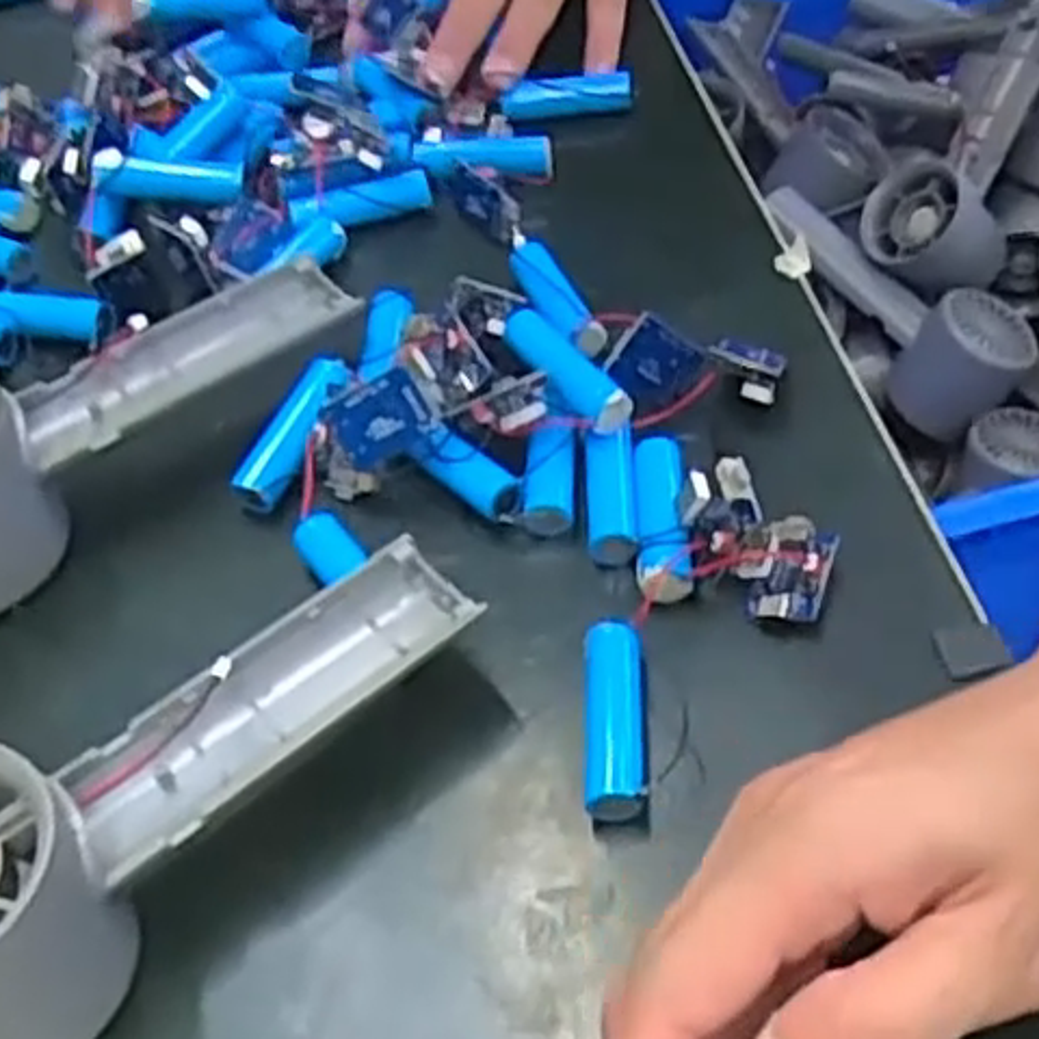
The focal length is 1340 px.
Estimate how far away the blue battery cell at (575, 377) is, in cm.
40.1
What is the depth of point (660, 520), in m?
0.37
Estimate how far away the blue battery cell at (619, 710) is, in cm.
33.6
